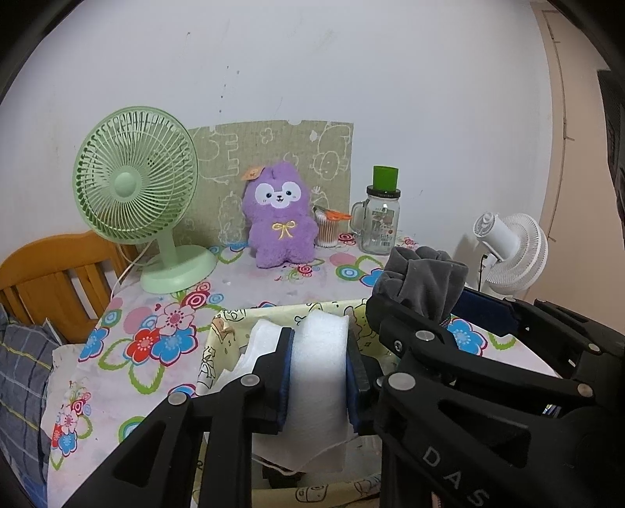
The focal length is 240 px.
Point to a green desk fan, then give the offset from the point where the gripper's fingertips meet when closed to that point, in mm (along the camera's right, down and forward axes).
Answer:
[137, 187], offset (-241, -151, 115)

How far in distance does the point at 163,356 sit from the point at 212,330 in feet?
0.519

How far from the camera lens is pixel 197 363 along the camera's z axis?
0.840 feet

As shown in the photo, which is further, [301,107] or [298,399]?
[301,107]

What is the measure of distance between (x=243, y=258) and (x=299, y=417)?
449 millimetres

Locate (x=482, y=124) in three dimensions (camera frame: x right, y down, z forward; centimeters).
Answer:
(55.0, -48.9, 52.9)

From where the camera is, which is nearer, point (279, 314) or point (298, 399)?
point (298, 399)

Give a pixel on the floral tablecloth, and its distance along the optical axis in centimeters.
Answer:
[129,351], 25.3 centimeters

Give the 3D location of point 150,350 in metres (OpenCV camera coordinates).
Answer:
(-0.226, 0.107, 0.262)

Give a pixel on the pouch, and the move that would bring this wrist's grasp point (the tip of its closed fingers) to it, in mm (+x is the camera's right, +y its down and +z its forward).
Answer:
[423, 281], offset (54, -31, -20)

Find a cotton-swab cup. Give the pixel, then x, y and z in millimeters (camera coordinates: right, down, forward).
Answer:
(325, 230), at (23, -92, 514)

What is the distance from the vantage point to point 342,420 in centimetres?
7.7

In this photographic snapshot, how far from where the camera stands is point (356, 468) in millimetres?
153

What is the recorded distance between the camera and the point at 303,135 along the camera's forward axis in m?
0.474

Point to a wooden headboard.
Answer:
[50, 281]

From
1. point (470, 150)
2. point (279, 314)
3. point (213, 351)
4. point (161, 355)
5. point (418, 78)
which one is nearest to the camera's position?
point (213, 351)

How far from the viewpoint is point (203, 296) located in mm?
375

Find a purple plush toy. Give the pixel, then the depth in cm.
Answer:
(280, 218), 43.4 cm

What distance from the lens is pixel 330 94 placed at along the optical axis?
0.433m

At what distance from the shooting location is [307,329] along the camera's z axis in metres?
0.103

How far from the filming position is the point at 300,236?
1.473 feet

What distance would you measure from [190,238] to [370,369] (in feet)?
1.827

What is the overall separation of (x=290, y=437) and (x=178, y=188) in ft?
1.120
